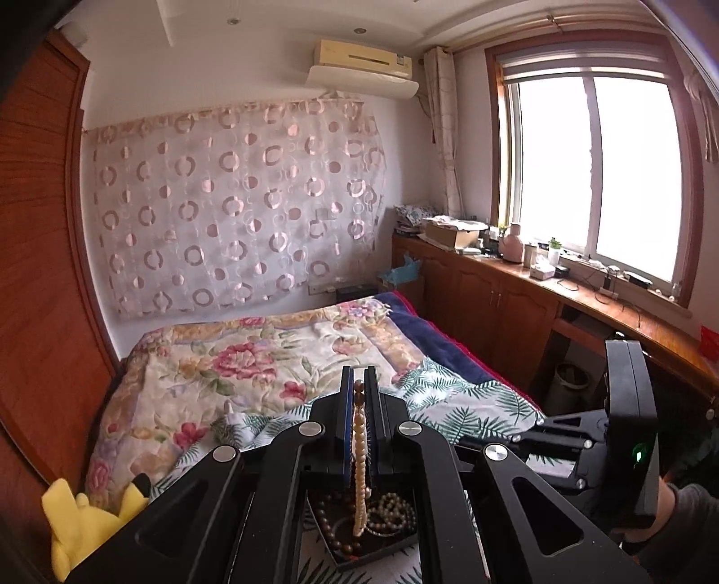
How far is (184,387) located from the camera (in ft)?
2.80

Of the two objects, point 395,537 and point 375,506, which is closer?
point 395,537

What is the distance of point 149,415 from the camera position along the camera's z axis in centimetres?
65.6

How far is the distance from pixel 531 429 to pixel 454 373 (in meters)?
0.83

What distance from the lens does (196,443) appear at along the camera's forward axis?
0.64 meters

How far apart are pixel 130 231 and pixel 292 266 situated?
1295 mm

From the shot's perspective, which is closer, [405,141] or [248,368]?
[248,368]

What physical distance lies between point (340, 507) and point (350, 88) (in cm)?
236.3

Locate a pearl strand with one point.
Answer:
(358, 467)

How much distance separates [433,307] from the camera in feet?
6.49

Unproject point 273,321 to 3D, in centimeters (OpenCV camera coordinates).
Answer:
(-42.8, 7.8, 134.7)

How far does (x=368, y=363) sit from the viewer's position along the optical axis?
1.06 metres

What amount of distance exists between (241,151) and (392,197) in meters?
1.25

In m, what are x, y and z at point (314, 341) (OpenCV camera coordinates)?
(-0.196, 0.157, 1.213)

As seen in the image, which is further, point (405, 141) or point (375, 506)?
point (405, 141)

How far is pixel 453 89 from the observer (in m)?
1.62

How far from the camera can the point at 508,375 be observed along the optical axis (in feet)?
4.74

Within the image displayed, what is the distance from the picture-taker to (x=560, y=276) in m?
1.27

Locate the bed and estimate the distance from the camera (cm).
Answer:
(252, 360), 106.3 cm
